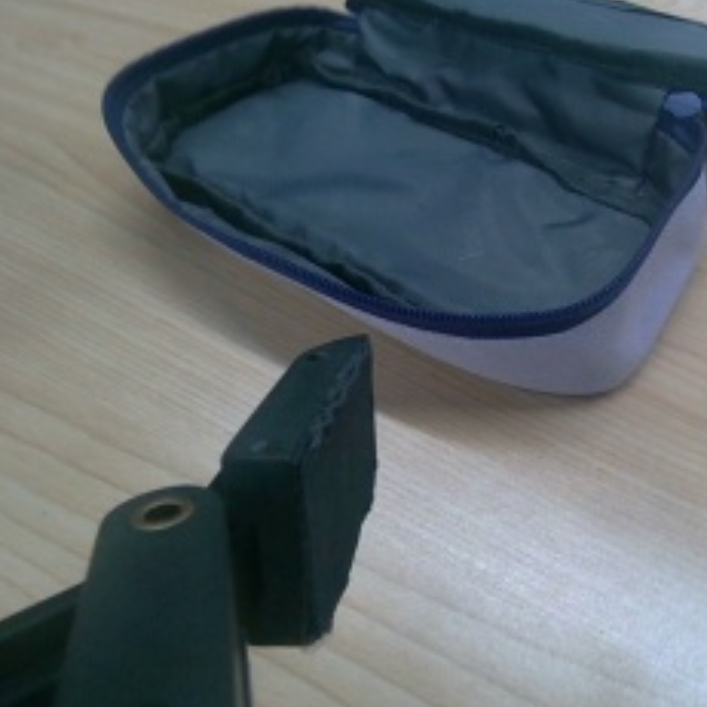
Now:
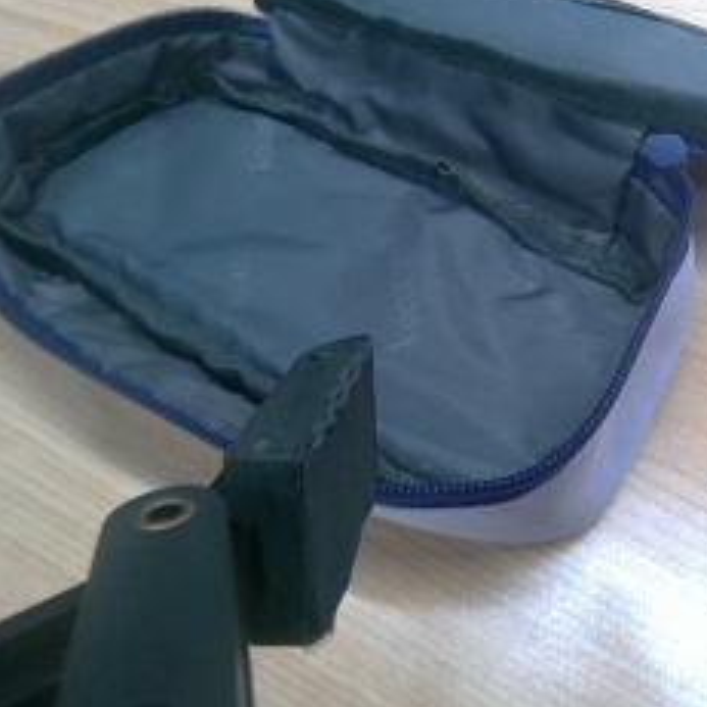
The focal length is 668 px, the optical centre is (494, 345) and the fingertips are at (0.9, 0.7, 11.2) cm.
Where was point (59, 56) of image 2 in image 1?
[199, 37]
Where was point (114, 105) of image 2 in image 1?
[234, 81]
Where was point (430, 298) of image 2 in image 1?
[491, 225]
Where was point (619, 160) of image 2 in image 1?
[647, 115]
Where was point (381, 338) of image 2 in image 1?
[450, 252]
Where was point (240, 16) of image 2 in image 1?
[335, 15]
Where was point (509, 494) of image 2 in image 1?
[544, 327]
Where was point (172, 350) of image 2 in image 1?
[290, 247]
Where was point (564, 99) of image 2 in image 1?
[603, 69]
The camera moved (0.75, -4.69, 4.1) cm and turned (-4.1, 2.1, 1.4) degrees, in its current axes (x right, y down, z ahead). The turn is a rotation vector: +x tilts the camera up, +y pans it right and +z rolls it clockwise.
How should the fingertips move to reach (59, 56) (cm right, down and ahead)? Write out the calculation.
Match in image 1: (199, 37)
Lens distortion: small
Without the rotation = (199, 37) rotated by (4.1, -2.1, -1.4) degrees = (149, -21)
Parallax in x = 149 − 59 = 90 px
Pixels from centre = 149 − 494 = -345 px
Depth = (focal length × move right − pixels from centre × move ahead) ÷ parallax = (668 × 0.75 − (-345) × 4.1) ÷ 90 = (501 − (-1414.5)) ÷ 90 = 1915.5 ÷ 90 = 21.3 cm
Right of the camera ≈ -14.1 cm
Down from the camera ≈ -9.3 cm
Offset = (right, down, depth) − fingertips = (-14.1, -9.3, 21.3) − (0.9, 0.7, 11.2) = (-15.0, -10.0, 10.1) cm
Between the fingers? no
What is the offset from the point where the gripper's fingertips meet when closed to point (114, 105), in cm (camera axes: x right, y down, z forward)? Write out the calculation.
Match in image 1: (234, 81)
Lens distortion: small
Without the rotation = (234, 81) rotated by (4.1, -2.1, -1.4) degrees = (189, 26)
Parallax in y = 26 − 105 = -79 px
Pixels from centre = 26 − 345 = -319 px
Depth = (focal length × move down − pixels from centre × move ahead) ÷ parallax = (668 × (-4.69) − (-319) × 4.1) ÷ (-79) = (-3132.92 − (-1307.9)) ÷ (-79) = -1825.02 ÷ (-79) = 23.1 cm
Right of the camera = (x − centre x) × depth ÷ focal length = (114 − 494) × 23.1 ÷ 668 = -13.1 cm
Down from the camera = (y − centre y) × depth ÷ focal length = (105 − 345) × 23.1 ÷ 668 = -8.3 cm
Offset = (right, down, depth) − fingertips = (-13.1, -8.3, 23.1) − (0.9, 0.7, 11.2) = (-14.0, -9.0, 11.9) cm
Between the fingers? no
